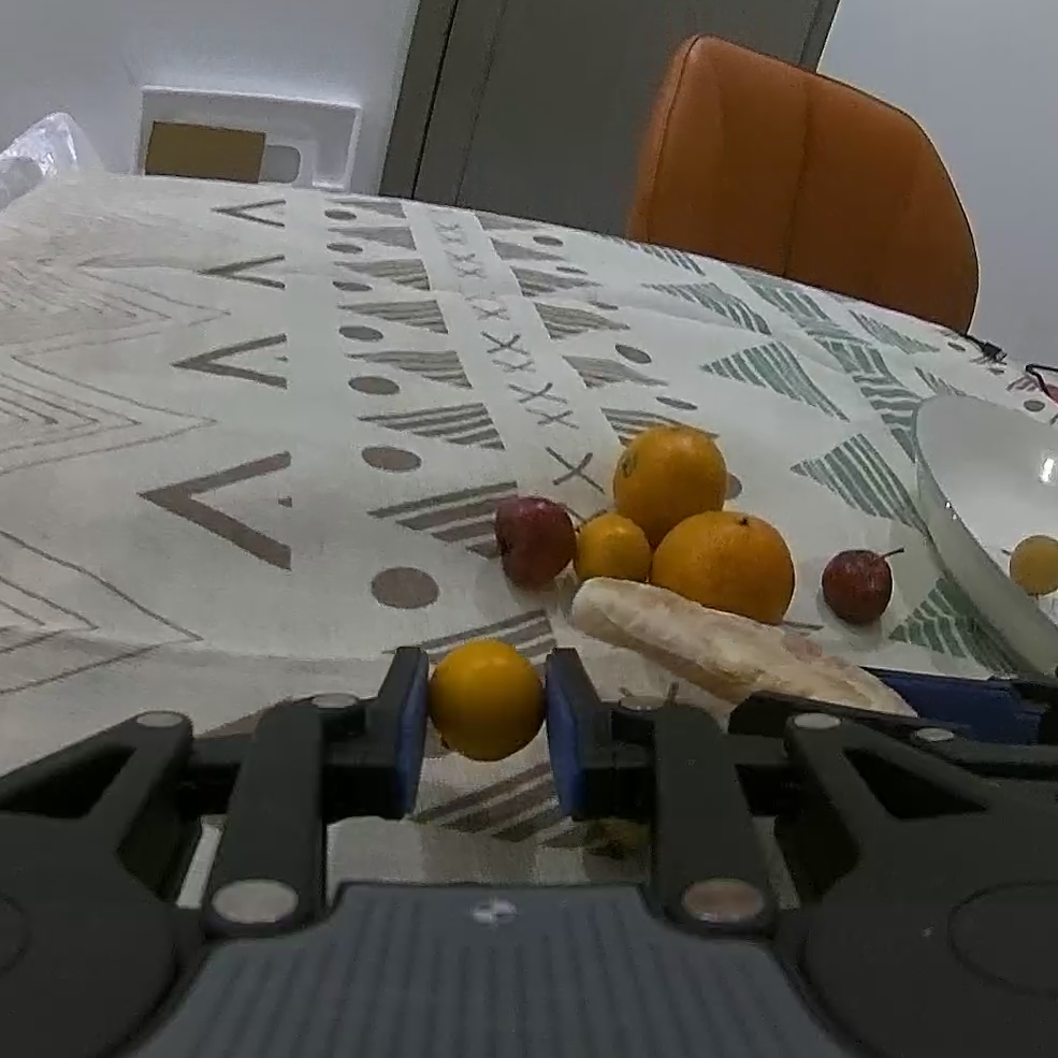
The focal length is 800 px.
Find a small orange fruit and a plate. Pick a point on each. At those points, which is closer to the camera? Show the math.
Small orange fruit: at (614, 548), depth ≈ 22.5 cm
Plate: at (996, 480), depth ≈ 33.6 cm
Depths: 22.5 < 33.6
Answer: small orange fruit
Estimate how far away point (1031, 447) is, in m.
0.345
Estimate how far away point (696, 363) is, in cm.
37.5
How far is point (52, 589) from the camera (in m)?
0.180
